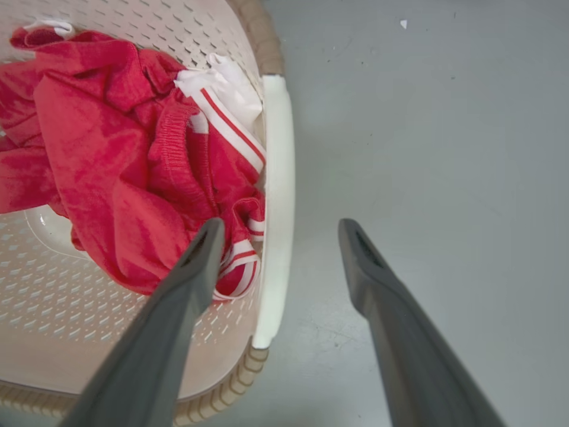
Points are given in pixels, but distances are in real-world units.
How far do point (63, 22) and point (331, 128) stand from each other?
0.766ft

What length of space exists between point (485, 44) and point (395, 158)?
0.389 feet

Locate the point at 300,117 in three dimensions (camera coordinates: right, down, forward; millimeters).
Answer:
(15, -91, 275)

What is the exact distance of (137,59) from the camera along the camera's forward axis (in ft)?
0.756

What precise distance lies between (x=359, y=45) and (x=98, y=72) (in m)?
0.219

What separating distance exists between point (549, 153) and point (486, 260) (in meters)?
0.111

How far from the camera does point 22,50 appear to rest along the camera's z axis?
0.227 meters

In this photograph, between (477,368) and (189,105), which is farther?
(477,368)

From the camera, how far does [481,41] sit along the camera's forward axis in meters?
0.248

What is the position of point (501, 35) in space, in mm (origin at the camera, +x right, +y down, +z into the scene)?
(185, -152, 246)

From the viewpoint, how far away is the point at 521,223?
0.916ft

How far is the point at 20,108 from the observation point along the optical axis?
24.2 cm

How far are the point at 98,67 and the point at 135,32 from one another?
41mm

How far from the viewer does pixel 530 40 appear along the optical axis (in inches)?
9.64

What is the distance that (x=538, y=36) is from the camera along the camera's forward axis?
24.4 cm

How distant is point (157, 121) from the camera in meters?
0.224

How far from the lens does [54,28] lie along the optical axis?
0.711 feet

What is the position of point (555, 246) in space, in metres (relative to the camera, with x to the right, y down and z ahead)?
(0.260, 0.032, 0.282)

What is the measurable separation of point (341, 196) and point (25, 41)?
0.989 ft
